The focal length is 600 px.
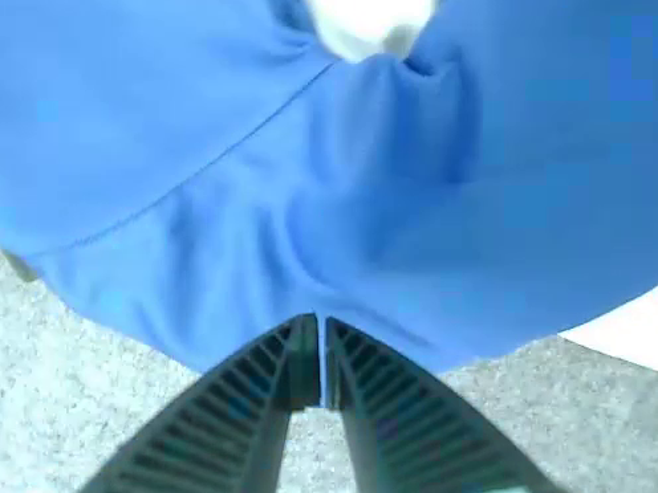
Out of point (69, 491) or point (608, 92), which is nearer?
point (608, 92)

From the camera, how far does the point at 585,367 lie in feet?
0.740

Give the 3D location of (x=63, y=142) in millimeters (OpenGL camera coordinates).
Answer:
(-70, 27, -160)

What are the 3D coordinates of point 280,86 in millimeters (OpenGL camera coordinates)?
(-13, 41, -154)

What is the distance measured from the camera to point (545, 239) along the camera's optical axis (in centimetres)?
13.4

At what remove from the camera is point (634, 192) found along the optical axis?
134mm

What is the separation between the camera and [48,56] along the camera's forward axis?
15.5 cm

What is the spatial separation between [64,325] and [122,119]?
0.378 ft

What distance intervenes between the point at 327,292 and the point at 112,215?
63 mm

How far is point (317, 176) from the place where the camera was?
0.164 meters

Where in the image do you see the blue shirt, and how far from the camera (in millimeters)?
(395,175), 146 millimeters

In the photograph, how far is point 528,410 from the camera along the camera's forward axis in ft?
0.764

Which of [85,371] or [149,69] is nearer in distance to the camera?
[149,69]

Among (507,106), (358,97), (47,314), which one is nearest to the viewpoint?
(507,106)

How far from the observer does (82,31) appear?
0.155 meters

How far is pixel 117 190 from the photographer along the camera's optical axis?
0.543 ft

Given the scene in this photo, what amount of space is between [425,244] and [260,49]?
66 millimetres

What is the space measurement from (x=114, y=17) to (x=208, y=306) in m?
0.082
